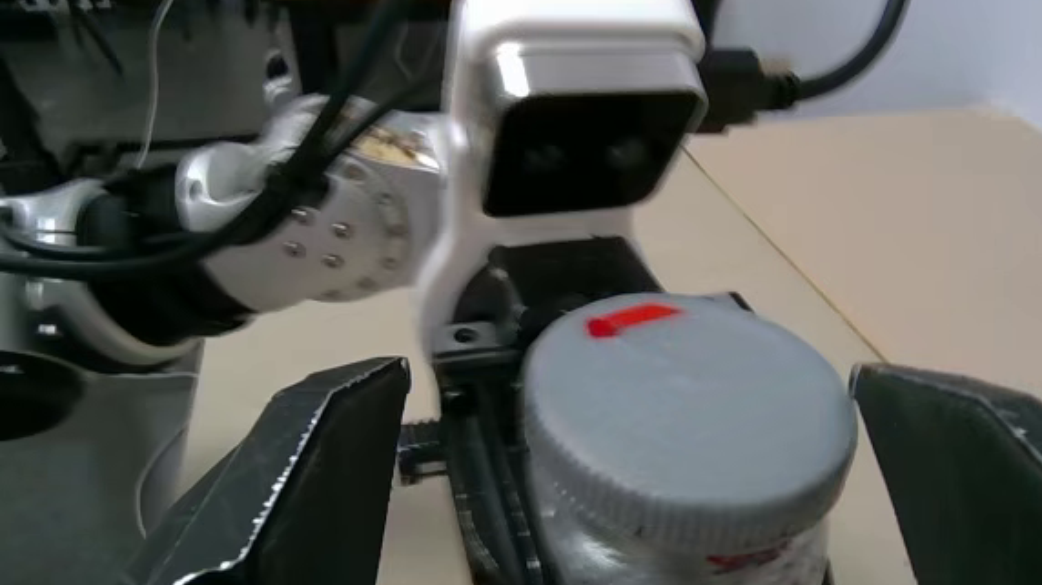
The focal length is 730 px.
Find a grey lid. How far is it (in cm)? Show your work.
Pixel: (698, 431)
Edges: (525, 370), (844, 472)
Size in the image = sqrt((844 - 525)**2 + (472 - 370)**2) = 335 px
Physical size ~ 4.3 cm
Distance = focal length * physical size / size in the image = 730 * 4.3 / 335 = 9.4 cm
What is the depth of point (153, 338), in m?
0.251
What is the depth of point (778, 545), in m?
0.084
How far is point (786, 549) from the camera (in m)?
0.086
